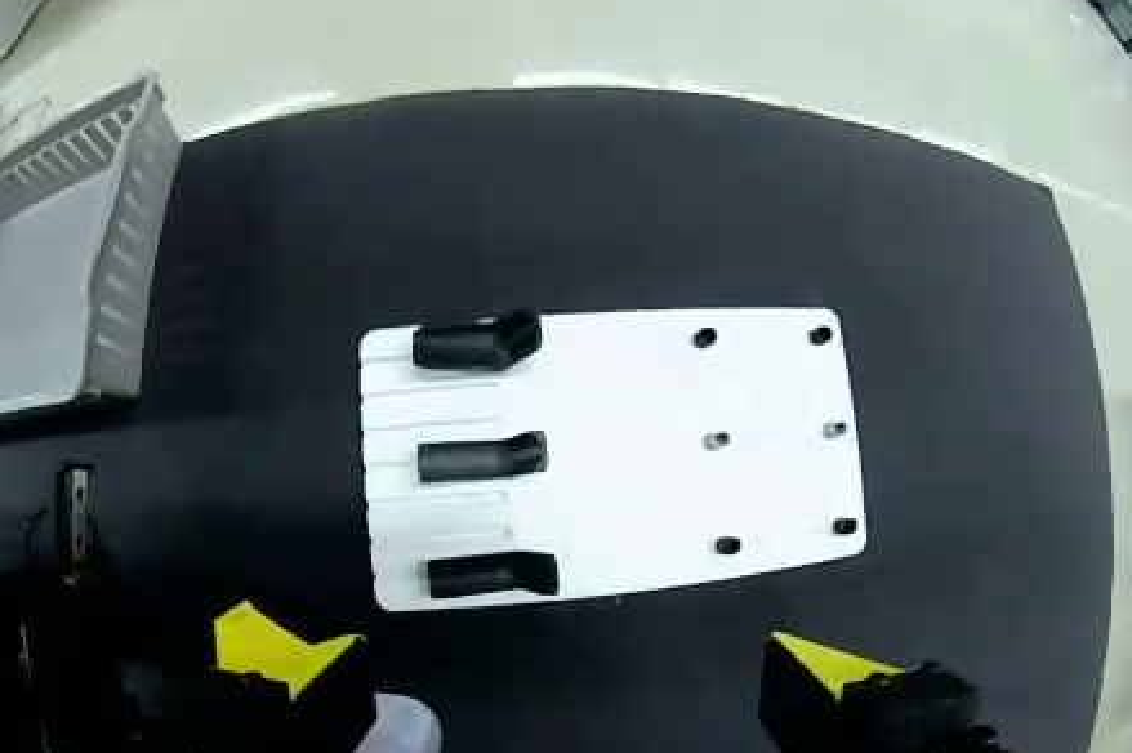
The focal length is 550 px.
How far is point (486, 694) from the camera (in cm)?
28.5
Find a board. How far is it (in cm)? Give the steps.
Pixel: (643, 408)
Opposite edges: (598, 312), (622, 595)
Size in pixels = sqrt((622 - 598)**2 + (595 - 312)**2) = 284 px
Physical size ~ 16.1 cm
Distance from the camera = focal length * physical size / size in pixels = 550 * 16.1 / 284 = 31.2 cm
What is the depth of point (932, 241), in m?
0.349
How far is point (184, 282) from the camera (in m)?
0.287
